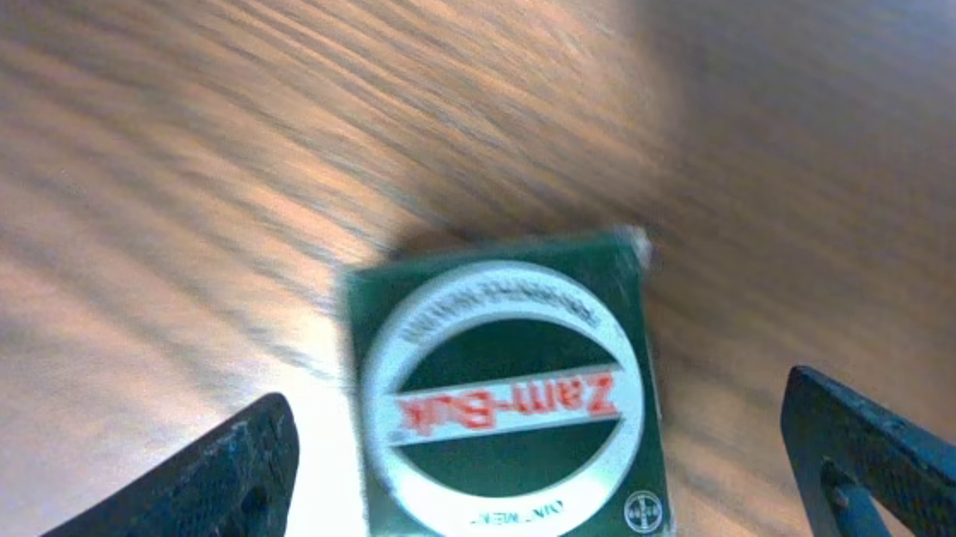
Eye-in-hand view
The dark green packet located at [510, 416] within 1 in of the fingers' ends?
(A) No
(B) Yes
(B) Yes
